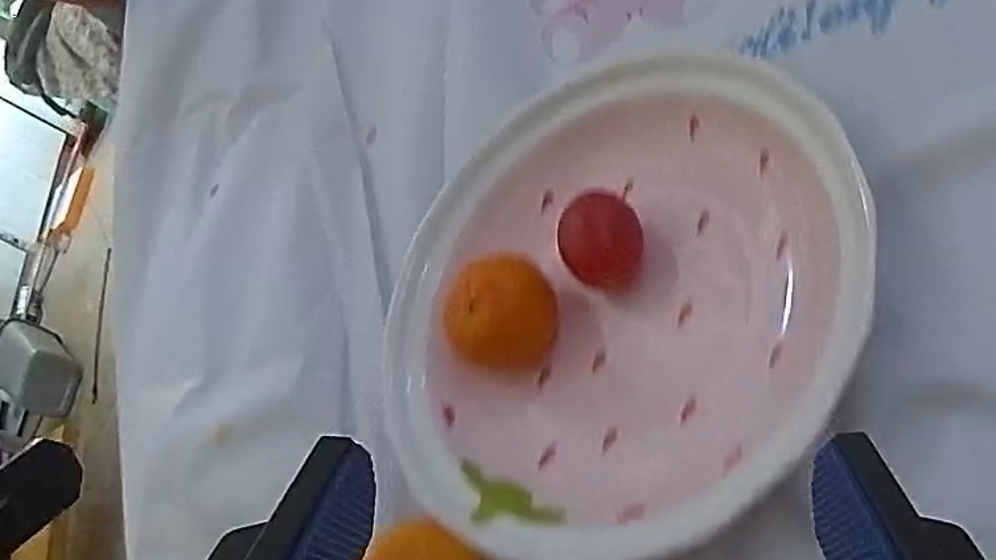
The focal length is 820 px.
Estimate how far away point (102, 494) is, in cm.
136.6
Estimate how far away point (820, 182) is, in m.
0.262
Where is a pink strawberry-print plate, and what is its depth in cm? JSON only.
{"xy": [811, 367], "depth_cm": 24.0}
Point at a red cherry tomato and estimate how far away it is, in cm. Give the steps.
Pixel: (600, 238)
Edge pixels: (595, 289), (605, 189)
Span in pixels = √((605 - 595)² + (289 - 189)²) = 100 px
Real span ≈ 3.7 cm
Depth = focal length × real span / span in pixels = 820 × 3.7 / 100 = 30.3 cm
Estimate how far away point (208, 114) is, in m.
0.497
